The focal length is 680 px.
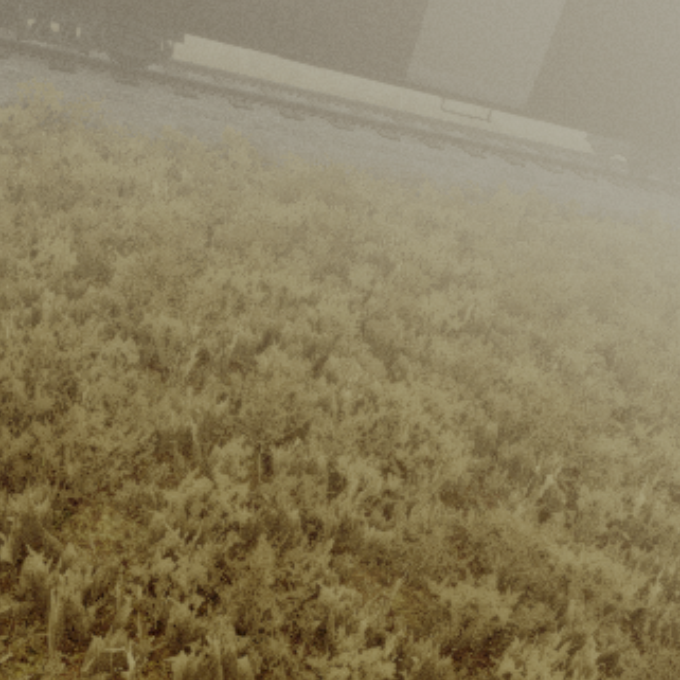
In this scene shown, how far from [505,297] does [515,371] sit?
2180mm

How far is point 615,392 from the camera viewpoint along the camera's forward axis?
7.27 m

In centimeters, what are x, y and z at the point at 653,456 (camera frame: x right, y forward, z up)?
(277, 595, -101)

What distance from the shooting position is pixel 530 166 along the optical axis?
14800mm

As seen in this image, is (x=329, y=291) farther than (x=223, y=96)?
No

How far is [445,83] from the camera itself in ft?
43.6

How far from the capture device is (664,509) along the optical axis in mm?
5566

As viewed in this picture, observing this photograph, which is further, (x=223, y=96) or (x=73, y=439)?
(x=223, y=96)

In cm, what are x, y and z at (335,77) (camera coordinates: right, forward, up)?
(-11, 2064, 825)

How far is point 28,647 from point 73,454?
996 mm

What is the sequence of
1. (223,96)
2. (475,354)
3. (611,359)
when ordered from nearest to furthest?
1. (475,354)
2. (611,359)
3. (223,96)

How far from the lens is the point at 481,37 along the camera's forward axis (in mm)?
15542

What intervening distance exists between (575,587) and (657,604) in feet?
2.34

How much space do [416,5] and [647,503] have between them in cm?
924

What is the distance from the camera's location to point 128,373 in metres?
5.46

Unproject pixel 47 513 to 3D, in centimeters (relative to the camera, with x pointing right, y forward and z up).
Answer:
(-171, 414, -100)

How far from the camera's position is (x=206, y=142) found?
10.7m

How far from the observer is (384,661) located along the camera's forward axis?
3.83 metres

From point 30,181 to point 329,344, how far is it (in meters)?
3.76

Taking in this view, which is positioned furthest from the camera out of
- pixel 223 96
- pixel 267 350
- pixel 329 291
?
pixel 223 96

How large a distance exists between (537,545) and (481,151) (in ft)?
36.8

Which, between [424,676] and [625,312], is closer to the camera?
[424,676]

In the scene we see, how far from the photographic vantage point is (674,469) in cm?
639
